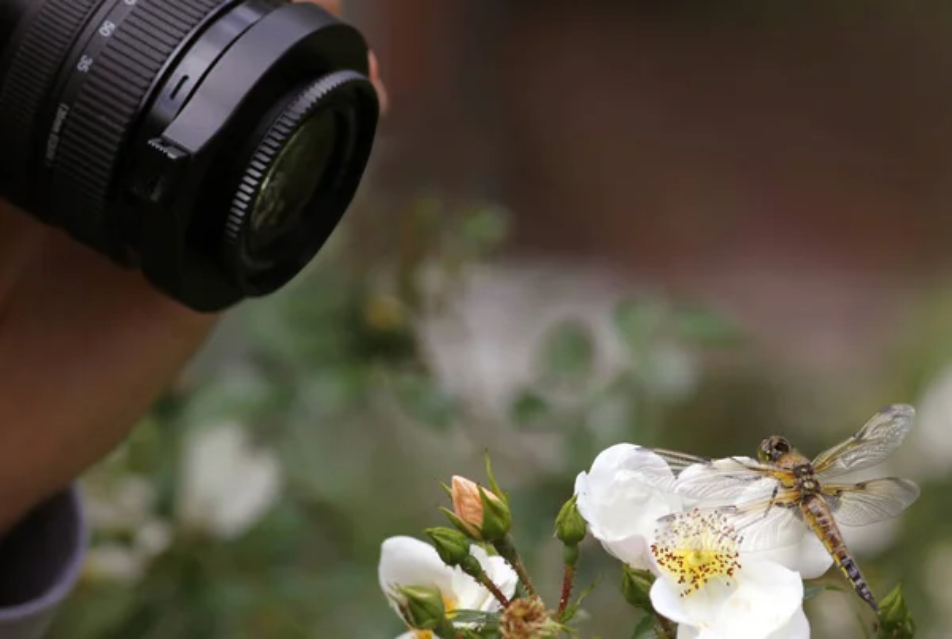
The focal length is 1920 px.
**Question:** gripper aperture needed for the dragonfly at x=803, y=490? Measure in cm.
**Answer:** About 6.1 centimetres across.

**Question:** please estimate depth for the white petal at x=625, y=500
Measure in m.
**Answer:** Roughly 0.451 metres.

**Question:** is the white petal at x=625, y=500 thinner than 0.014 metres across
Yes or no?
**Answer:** No.

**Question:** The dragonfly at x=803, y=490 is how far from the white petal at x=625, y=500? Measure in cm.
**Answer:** Around 4.2 centimetres.

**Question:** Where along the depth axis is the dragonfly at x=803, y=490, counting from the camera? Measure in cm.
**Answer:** Roughly 45.5 centimetres.

